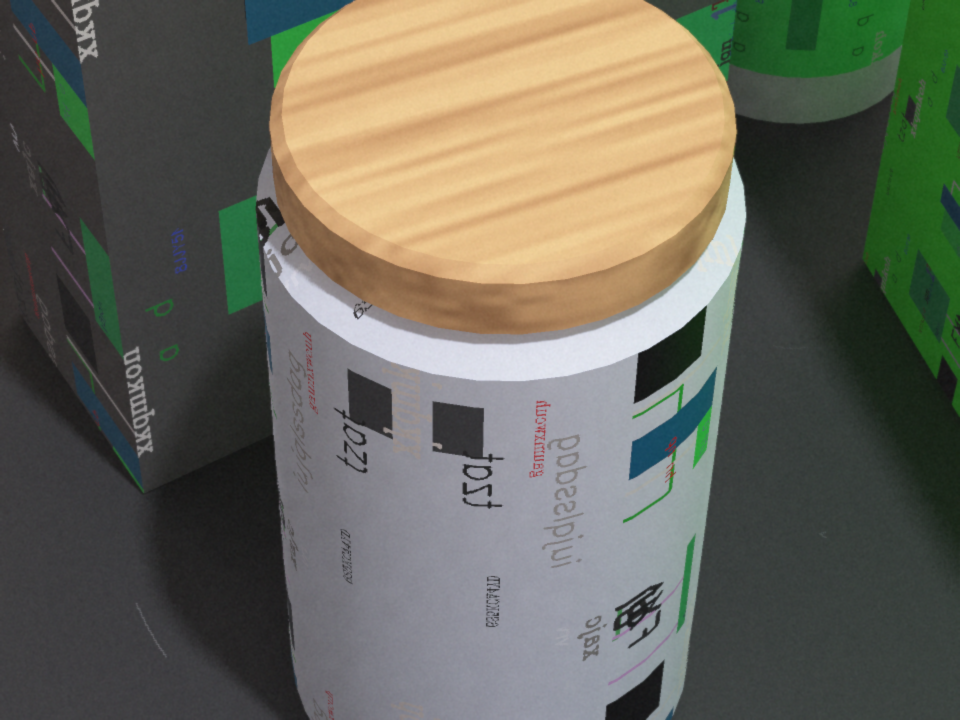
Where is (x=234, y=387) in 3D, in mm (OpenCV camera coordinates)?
(-52, 6, 511)

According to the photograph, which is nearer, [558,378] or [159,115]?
[558,378]

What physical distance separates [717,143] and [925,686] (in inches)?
6.33

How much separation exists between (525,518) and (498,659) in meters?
0.040

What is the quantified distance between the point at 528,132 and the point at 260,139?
0.104 metres

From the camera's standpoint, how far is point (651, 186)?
36.7 cm

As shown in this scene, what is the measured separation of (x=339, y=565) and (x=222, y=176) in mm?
89

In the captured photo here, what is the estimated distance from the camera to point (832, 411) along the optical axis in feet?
1.760

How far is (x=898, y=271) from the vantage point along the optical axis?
54.8cm

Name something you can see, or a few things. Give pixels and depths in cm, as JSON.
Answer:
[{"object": "jar", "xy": [496, 353], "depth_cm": 36.7}]

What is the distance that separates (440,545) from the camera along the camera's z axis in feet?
1.310

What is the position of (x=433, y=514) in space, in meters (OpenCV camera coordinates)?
(-0.008, 0.025, 0.394)

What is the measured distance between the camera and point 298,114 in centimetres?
37.6

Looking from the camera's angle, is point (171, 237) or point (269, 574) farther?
point (269, 574)

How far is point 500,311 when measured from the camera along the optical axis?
0.360 metres

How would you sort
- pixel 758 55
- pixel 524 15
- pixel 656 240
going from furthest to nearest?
pixel 758 55
pixel 524 15
pixel 656 240

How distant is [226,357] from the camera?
503mm

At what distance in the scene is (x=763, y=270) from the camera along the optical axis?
565 mm
